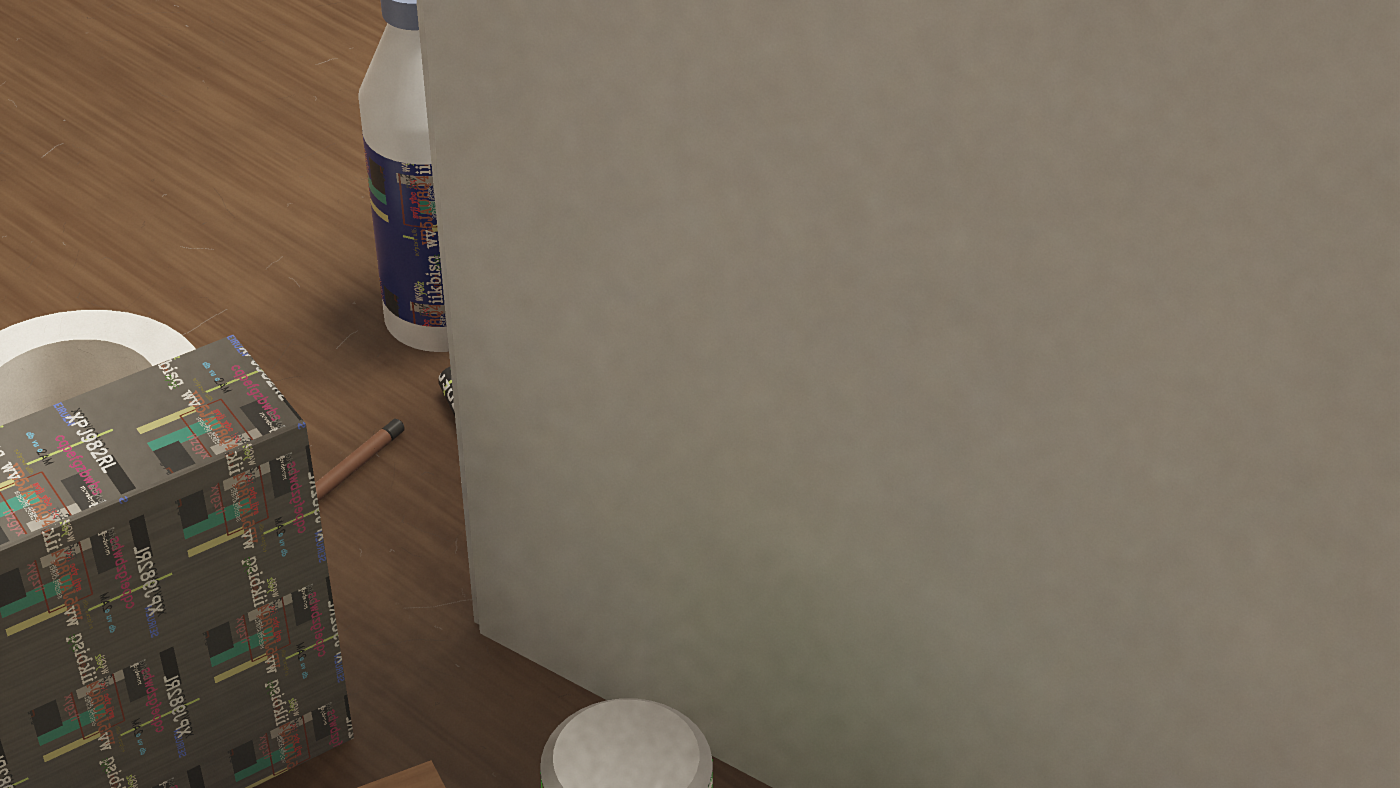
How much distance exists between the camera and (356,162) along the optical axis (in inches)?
45.47

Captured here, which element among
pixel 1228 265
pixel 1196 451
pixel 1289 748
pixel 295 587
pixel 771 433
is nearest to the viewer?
pixel 1228 265

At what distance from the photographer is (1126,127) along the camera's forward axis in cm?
58.8

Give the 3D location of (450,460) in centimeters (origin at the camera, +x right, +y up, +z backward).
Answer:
(-10.9, -2.9, -98.9)

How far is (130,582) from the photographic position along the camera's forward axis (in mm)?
757

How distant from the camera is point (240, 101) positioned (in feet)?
3.923

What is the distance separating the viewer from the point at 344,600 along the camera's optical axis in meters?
0.926

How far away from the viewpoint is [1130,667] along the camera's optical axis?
0.703m

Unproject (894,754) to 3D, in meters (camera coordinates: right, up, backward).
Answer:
(0.069, -0.127, -0.799)

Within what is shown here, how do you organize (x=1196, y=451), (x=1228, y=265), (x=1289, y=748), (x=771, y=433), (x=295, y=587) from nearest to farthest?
(x=1228, y=265) < (x=1196, y=451) < (x=1289, y=748) < (x=771, y=433) < (x=295, y=587)

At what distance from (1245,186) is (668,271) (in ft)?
0.686

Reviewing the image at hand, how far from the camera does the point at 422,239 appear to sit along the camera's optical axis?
1000mm

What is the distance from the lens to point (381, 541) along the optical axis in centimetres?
95.2

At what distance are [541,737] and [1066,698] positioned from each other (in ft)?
0.762

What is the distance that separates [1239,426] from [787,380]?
15.5 cm

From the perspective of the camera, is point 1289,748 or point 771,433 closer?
point 1289,748

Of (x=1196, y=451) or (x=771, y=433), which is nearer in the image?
(x=1196, y=451)

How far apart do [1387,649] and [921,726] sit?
19.0cm

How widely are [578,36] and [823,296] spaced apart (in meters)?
0.108

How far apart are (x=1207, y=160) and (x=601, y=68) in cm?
19.7

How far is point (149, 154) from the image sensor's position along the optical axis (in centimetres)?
116.0

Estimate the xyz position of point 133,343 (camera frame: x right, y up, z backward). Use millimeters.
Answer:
(-243, 22, -973)

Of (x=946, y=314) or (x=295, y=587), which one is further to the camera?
(x=295, y=587)
